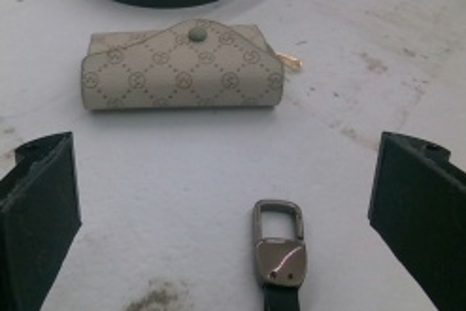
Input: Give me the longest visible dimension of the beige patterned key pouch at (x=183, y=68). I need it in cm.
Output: 11.1 centimetres
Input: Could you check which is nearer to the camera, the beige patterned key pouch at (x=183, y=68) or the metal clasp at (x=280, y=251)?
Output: the metal clasp
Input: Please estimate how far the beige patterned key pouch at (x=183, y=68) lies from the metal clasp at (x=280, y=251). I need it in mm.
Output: 107 millimetres
